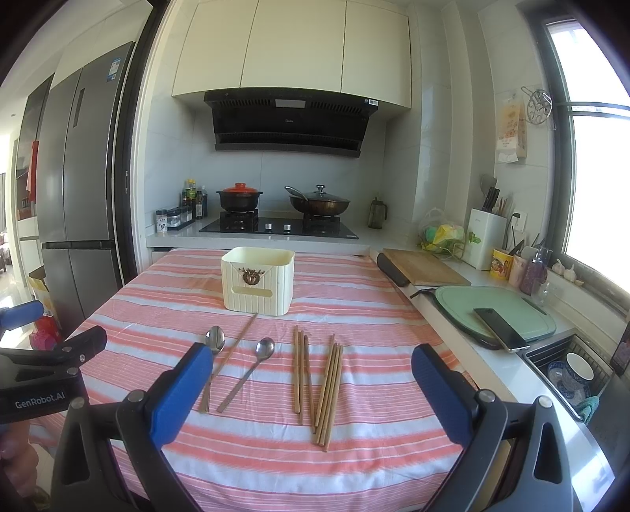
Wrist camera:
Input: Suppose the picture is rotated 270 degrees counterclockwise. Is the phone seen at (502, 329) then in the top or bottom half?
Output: bottom
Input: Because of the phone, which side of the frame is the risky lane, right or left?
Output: right
